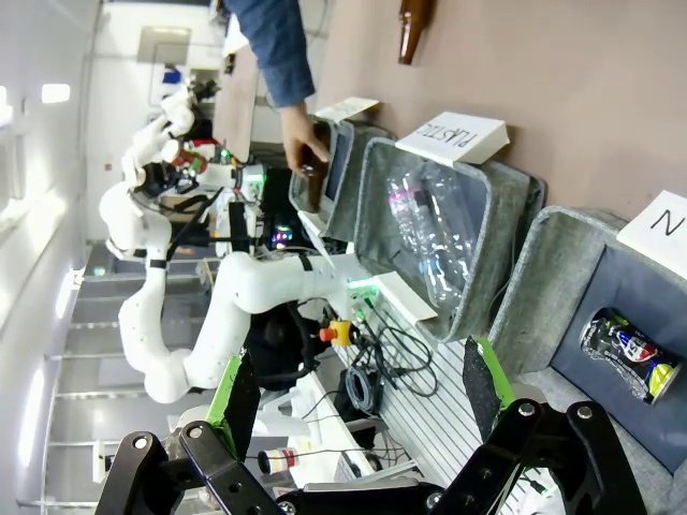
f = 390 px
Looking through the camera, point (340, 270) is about 96 centimetres away.
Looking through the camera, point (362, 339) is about 102 centimetres away.
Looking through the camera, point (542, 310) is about 34 centimetres away.
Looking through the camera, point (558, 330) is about 34 centimetres away.
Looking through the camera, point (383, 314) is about 92 centimetres away.
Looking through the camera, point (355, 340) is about 105 centimetres away.
